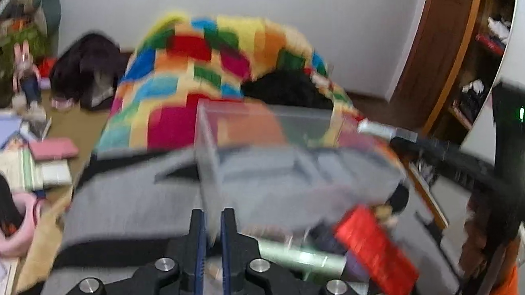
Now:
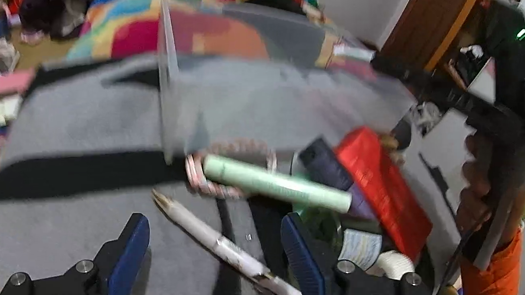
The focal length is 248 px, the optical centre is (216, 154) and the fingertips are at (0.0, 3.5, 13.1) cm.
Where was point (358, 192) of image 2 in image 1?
[353, 256]
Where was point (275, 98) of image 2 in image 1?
[291, 184]
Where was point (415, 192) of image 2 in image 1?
[403, 249]
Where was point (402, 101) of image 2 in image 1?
[397, 173]
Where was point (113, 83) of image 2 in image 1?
[164, 178]
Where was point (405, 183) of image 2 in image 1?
[394, 244]
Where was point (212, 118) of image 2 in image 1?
[244, 207]
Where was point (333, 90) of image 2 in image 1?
[338, 169]
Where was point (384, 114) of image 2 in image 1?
[381, 186]
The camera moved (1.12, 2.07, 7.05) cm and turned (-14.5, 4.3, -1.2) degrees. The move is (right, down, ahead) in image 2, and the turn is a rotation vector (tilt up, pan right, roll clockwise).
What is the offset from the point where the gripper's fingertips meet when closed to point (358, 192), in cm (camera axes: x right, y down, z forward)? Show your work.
In image 1: (353, 256)
Lens distortion: too large to triangulate
Estimated depth: about 16.5 cm
Right of the camera: about 10.9 cm
Down from the camera: about 2.9 cm
Offset = (right, down, depth) - fingertips = (10.9, 2.9, 16.5) - (0.0, 3.5, 13.1) = (10.9, -0.6, 3.4) cm
Between the fingers? no
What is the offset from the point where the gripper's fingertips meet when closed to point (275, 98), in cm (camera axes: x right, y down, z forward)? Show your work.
In image 1: (291, 184)
Lens distortion: too large to triangulate
Estimated depth: about 15.9 cm
Right of the camera: about 4.0 cm
Down from the camera: about -3.7 cm
Offset = (right, down, depth) - fingertips = (4.0, -3.7, 15.9) - (0.0, 3.5, 13.1) = (4.0, -7.2, 2.8) cm
Between the fingers? no
